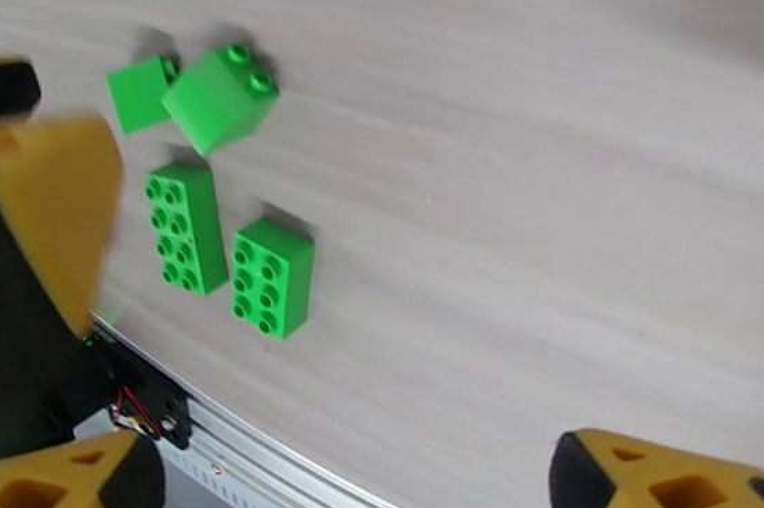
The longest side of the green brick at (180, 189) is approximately 6.8 cm.
